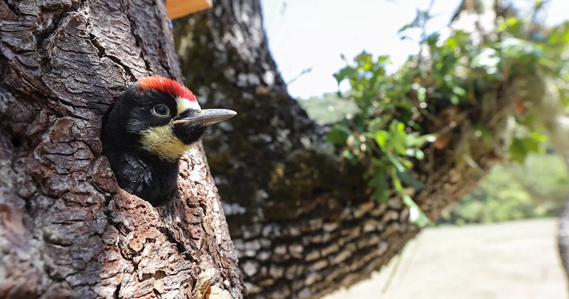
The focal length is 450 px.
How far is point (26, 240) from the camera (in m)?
0.149
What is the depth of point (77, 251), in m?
0.160
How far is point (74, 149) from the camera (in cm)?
17.4
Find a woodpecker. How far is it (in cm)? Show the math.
Pixel: (154, 135)
Edge pixels: (127, 191), (179, 83)
Span in pixels = sqrt((179 - 127)**2 + (191 - 83)**2) = 120 px
Real span ~ 5.6 cm
Distance from the camera = focal length * real span / span in pixels = 450 * 5.6 / 120 = 21.0 cm
